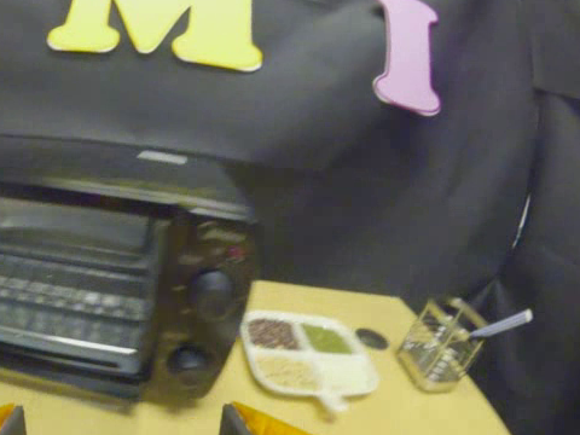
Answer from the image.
Which is at a greater distance from the camera, point (90, 141) or point (429, 390)?
Answer:
point (90, 141)
delta depth point (297, 116) vs the white divided dish at pixel (309, 353)? Measure in cm. A rough figure will do. Say it as you would aloud.
Answer:
twenty-five centimetres
Depth comparison between the small dark disc at pixel (372, 338) and the toaster oven at pixel (59, 261): which is farther?
Answer:
the small dark disc
If you measured straight from the toaster oven at pixel (59, 261) to the small dark disc at pixel (372, 338) with a ruler, what would you get? Measure in cm. A rough figure will do. Say it as you would aloud.
Answer:
forty-four centimetres
